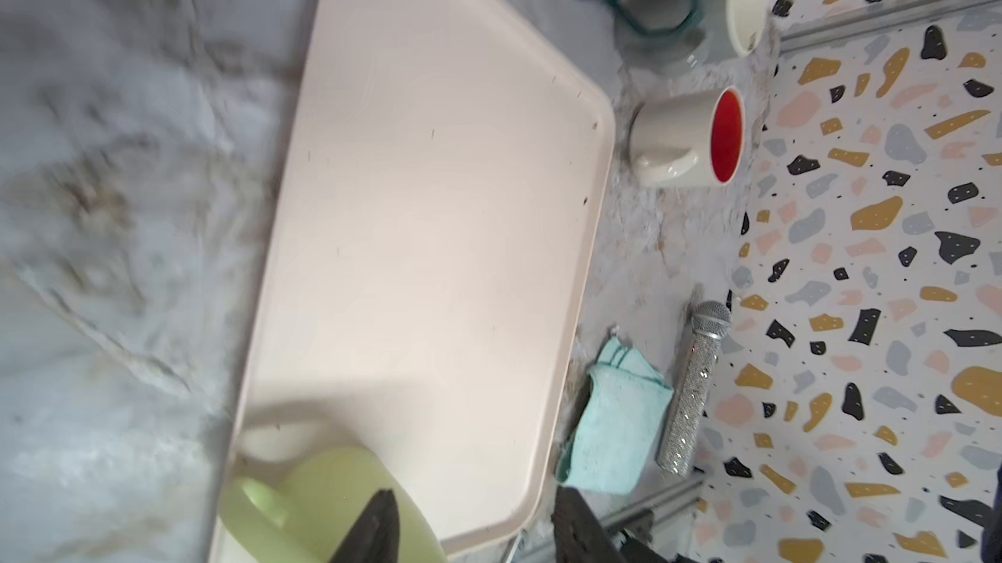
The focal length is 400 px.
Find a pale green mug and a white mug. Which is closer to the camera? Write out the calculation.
Pale green mug: pixel (292, 522), depth ≈ 19.3 cm
White mug: pixel (690, 130), depth ≈ 36.3 cm
Depths: 19.3 < 36.3
Closer: pale green mug
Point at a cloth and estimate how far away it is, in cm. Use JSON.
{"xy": [603, 458], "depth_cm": 45.1}
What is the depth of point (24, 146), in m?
0.153
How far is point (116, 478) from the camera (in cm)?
18.5
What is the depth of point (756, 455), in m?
0.685
